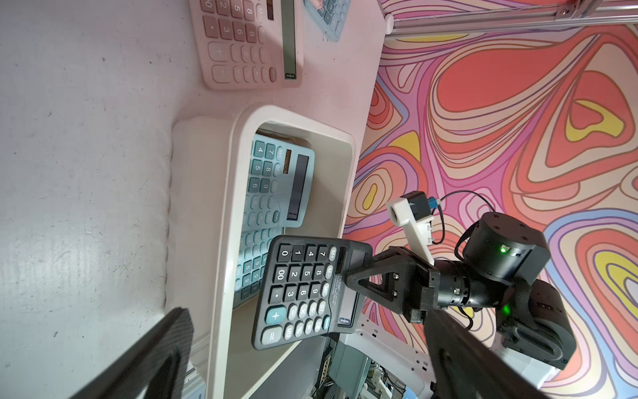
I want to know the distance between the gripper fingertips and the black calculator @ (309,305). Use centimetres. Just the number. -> 20.5
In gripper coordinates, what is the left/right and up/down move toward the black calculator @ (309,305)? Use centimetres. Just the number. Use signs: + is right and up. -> -1.4, -15.6
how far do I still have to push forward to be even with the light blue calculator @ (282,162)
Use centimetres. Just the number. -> 23.8
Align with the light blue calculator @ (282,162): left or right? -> left
